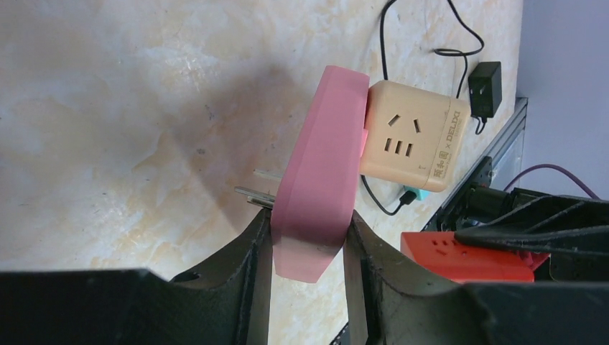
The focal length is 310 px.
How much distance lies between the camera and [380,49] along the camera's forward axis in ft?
0.997

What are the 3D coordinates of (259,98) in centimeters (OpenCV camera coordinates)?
(-3.6, -5.4, 22.5)

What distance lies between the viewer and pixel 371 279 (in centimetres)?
7.9

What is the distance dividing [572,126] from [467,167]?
32.1cm

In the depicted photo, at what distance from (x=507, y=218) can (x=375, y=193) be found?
0.165 m

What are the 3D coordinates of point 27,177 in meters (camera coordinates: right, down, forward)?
(-0.136, 0.003, 0.148)

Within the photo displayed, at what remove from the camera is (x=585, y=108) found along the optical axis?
61.9 centimetres

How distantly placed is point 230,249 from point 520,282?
7.6 cm

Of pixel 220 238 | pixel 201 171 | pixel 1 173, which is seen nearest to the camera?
pixel 1 173

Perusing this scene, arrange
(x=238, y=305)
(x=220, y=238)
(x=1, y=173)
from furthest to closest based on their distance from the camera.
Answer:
1. (x=220, y=238)
2. (x=1, y=173)
3. (x=238, y=305)

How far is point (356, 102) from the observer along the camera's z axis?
170 millimetres

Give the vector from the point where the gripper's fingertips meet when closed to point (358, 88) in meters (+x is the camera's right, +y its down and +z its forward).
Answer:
(0.028, -0.068, 0.031)

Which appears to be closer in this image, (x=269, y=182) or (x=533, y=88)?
(x=269, y=182)

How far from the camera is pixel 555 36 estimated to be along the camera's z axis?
1.929 ft

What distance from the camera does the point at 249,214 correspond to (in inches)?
9.60

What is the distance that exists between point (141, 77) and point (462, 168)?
50.2cm

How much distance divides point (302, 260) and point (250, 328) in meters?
0.072

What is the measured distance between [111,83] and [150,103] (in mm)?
21

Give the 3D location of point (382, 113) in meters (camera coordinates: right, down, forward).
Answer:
(0.042, -0.034, 0.177)

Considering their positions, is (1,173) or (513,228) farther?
(513,228)

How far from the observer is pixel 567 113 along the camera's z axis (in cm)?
64.6

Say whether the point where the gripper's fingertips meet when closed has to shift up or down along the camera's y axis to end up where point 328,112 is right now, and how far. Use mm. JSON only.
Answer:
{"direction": "up", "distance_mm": 50}

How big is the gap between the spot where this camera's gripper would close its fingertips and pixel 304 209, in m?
0.029

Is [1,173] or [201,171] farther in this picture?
[201,171]

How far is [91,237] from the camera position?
0.564 ft

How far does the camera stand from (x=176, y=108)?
18.7cm

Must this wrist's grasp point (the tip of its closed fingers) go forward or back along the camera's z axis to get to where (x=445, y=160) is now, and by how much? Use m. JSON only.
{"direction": "forward", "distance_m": 0.029}
